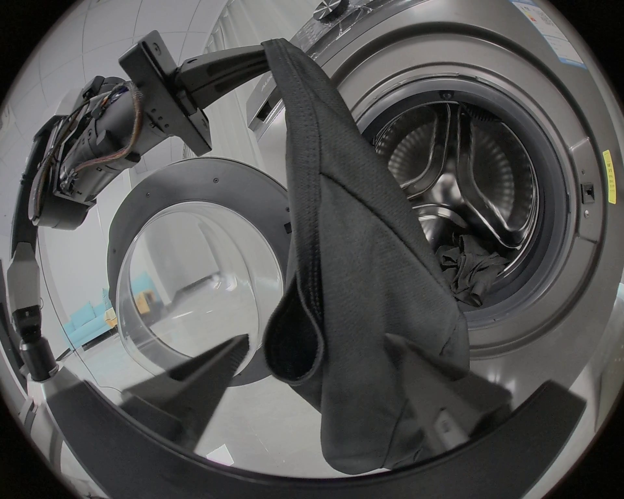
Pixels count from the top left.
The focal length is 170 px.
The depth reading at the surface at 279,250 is 275 mm.
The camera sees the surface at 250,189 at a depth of 255 mm.
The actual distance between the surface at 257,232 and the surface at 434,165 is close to 449 mm.
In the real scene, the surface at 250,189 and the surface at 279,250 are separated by 112 mm, point to point.
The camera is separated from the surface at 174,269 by 220 mm.
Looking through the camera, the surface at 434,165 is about 344 mm away.
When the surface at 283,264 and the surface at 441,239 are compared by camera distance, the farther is the surface at 441,239.
